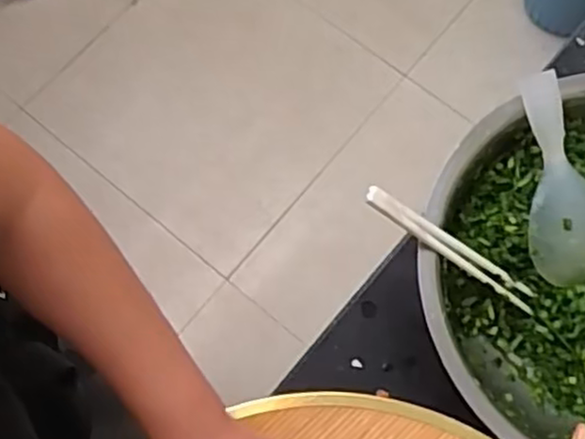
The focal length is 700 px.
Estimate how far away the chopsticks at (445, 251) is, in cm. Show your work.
Edges: (365, 199), (532, 310)
Physical span ≈ 16.2 cm
Apparent span = √((532 - 365)² + (310 - 199)²) = 201 px
Distance = focal length × physical span / apparent span = 700 × 16.2 / 201 = 56.4 cm
